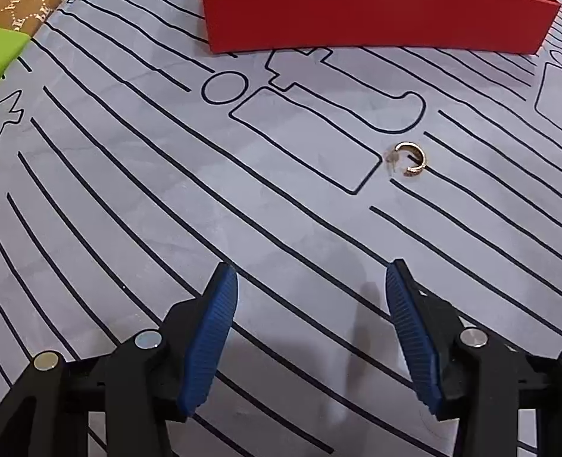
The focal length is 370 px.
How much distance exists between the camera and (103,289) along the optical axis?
139 millimetres

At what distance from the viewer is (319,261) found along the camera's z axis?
0.479ft

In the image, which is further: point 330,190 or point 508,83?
point 508,83

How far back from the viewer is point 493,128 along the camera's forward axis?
176 mm

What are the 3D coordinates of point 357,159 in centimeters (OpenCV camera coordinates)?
(3.6, -3.2, 16.6)

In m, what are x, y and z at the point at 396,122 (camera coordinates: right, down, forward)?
(0.059, -0.054, 0.176)

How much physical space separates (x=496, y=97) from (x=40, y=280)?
0.266 m

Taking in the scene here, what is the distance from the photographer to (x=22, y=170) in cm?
16.0

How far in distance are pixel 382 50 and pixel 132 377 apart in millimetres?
214

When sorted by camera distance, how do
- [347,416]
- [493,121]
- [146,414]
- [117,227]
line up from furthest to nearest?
[493,121] → [117,227] → [347,416] → [146,414]

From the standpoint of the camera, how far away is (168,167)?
16.4cm

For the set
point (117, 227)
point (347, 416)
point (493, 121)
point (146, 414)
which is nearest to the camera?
point (146, 414)

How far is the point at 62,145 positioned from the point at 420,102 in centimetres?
19.7

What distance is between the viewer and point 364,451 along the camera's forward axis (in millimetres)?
114

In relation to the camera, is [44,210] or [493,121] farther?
[493,121]

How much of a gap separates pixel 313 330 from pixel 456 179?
0.099m

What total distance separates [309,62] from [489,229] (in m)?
0.134

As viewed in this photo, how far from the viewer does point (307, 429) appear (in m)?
0.119

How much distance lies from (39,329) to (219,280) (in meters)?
0.092

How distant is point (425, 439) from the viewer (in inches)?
4.49

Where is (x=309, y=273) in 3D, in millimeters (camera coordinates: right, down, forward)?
(11, 18, 144)

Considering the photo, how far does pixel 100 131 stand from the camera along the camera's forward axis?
0.172 m

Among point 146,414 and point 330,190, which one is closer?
point 146,414
